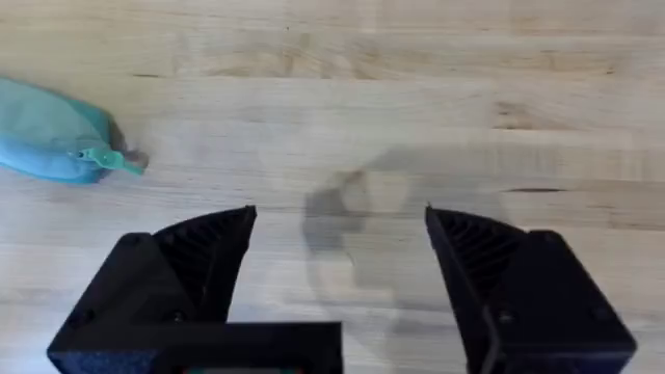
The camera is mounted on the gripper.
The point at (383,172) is 0.0 centimetres above the table.
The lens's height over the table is 37.6 centimetres.
